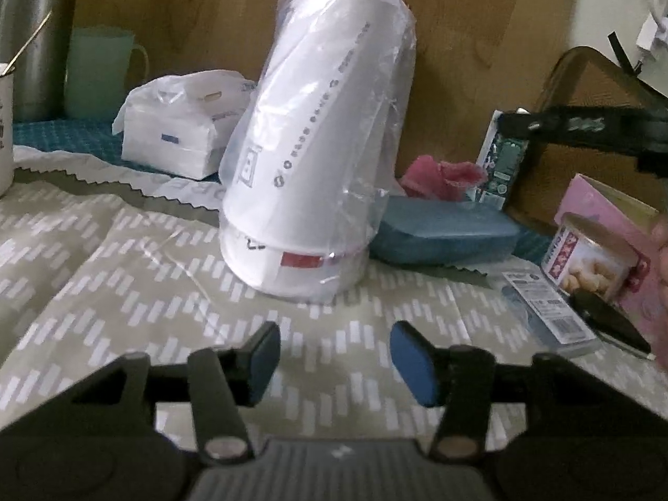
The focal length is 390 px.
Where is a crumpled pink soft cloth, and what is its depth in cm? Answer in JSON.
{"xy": [442, 176], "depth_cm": 30.7}
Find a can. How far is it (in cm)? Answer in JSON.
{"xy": [588, 264], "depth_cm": 27.3}
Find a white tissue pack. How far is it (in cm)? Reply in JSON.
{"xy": [185, 124], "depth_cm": 26.6}
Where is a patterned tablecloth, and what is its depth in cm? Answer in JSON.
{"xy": [68, 298], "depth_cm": 14.7}
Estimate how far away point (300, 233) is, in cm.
18.4
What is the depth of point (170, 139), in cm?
27.0
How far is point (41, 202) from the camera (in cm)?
19.6
